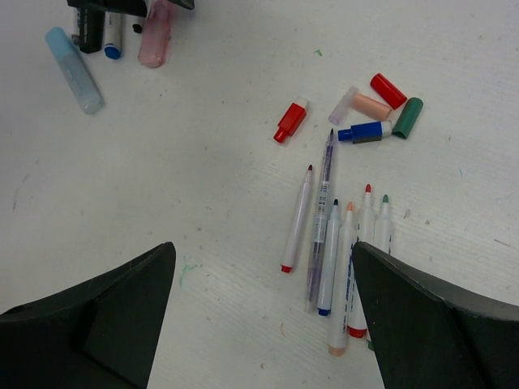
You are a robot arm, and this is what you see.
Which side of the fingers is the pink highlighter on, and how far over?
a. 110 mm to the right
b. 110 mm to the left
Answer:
b. 110 mm to the left
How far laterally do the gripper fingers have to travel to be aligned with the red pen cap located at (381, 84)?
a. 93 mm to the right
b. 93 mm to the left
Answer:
a. 93 mm to the right
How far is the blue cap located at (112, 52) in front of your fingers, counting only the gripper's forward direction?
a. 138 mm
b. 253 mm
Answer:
b. 253 mm
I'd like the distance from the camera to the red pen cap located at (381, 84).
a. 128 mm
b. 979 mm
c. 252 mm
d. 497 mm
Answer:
c. 252 mm
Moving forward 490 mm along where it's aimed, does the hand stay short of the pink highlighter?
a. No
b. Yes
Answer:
a. No
